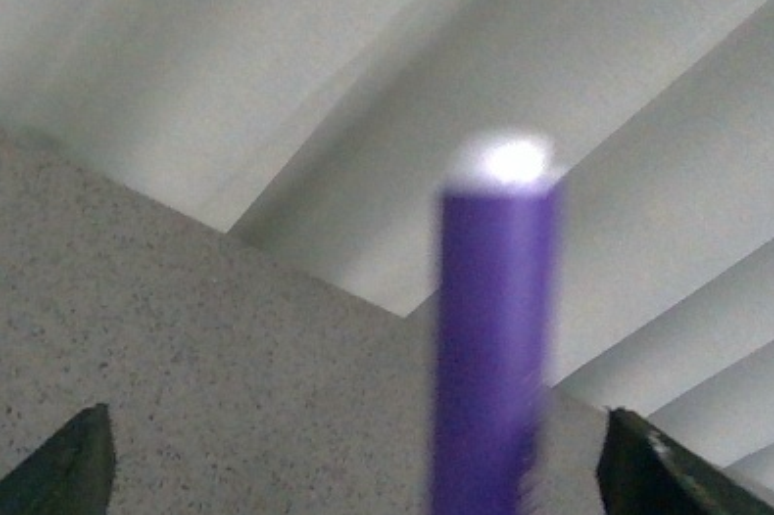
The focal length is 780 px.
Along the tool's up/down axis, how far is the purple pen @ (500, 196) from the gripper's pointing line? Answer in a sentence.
From the hand camera's perspective, the purple pen is offset from the gripper centerline by 3.1 cm up.
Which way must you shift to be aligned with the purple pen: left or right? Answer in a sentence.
Relative to the gripper, the purple pen is on the right.
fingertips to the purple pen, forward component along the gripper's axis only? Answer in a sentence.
Only counting the approach direction, the purple pen is forward of the fingertip plane by 0.7 cm.
